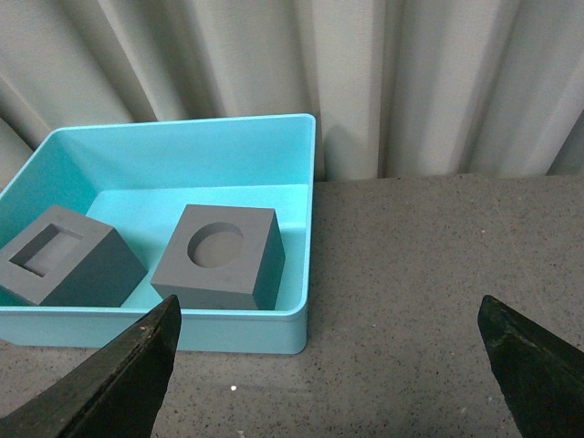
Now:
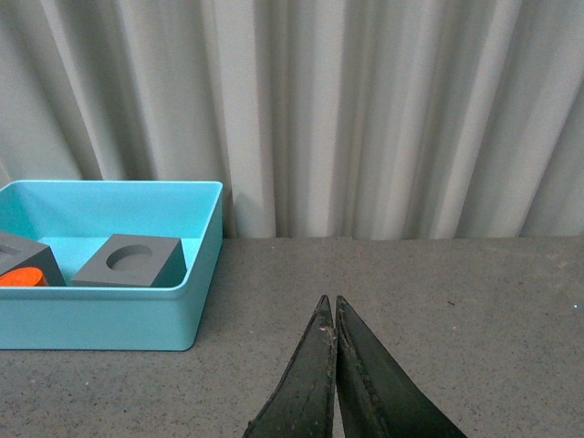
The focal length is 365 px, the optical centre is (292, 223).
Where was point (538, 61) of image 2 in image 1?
out of view
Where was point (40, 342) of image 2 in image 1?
hidden
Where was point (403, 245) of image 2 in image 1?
[556, 183]
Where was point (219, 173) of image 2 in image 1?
[304, 98]
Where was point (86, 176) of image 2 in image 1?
[137, 117]
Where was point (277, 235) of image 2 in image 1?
[381, 175]
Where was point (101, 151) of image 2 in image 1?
[151, 84]
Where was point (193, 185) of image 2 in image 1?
[275, 121]
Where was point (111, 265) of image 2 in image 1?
[194, 253]
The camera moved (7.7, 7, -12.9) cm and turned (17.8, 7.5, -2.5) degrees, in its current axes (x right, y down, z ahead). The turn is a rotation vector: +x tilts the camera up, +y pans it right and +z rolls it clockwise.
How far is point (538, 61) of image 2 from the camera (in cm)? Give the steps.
In image 1: out of view, so can't triangulate
Depth by eye ≈ 48.4 cm
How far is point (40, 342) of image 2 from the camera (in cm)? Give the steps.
In image 1: hidden, so can't triangulate
Depth by eye ≈ 39.3 cm
